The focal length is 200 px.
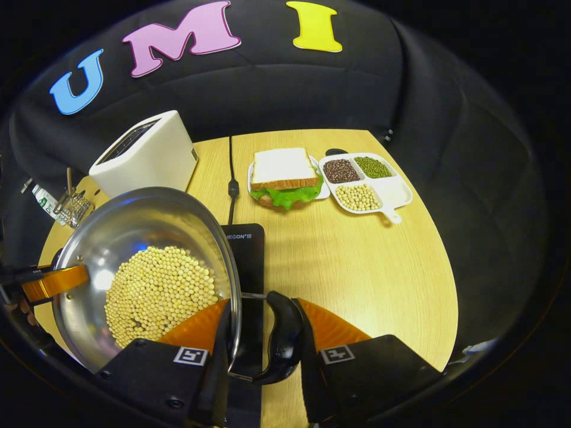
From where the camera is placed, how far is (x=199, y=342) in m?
0.07

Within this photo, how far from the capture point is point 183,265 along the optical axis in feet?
0.63

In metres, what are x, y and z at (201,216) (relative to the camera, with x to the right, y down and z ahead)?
(-0.076, 0.003, 0.163)

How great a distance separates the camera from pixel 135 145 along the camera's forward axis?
215 mm

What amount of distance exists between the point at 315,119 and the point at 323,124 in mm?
41

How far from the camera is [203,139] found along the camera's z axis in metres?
0.64

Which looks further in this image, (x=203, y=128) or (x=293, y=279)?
(x=203, y=128)

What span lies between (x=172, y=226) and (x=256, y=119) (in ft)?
1.91

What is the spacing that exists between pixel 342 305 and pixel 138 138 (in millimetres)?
442

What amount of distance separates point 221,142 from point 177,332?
1.775 ft

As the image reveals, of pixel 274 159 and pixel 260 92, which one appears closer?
pixel 274 159

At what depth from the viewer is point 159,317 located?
0.485 ft

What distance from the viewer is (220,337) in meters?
0.08

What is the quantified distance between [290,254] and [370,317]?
15.3 centimetres

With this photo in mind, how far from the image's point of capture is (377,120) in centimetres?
66.3

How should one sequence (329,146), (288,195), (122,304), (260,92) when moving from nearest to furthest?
(122,304) < (288,195) < (329,146) < (260,92)

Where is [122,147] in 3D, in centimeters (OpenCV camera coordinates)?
(-29.4, -14.6, 23.7)

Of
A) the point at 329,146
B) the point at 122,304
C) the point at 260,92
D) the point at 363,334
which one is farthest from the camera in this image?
the point at 260,92

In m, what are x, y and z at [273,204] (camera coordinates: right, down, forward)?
(-0.017, -0.017, 0.289)

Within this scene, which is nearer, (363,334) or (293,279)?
(363,334)

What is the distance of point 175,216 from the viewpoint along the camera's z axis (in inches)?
7.33

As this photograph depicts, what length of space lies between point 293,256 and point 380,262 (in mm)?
128

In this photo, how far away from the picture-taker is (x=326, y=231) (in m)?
0.29
